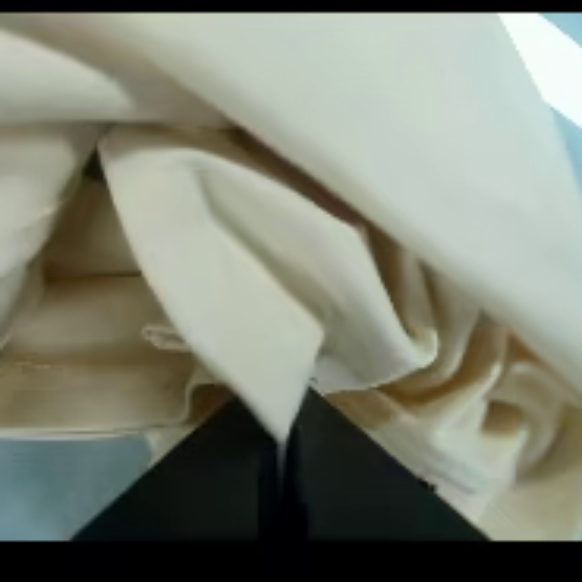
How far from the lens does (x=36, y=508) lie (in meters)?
0.196

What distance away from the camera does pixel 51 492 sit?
0.198m

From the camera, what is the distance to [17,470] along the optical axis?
19.4cm

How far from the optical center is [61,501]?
0.654 ft

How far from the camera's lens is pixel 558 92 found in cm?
26.8
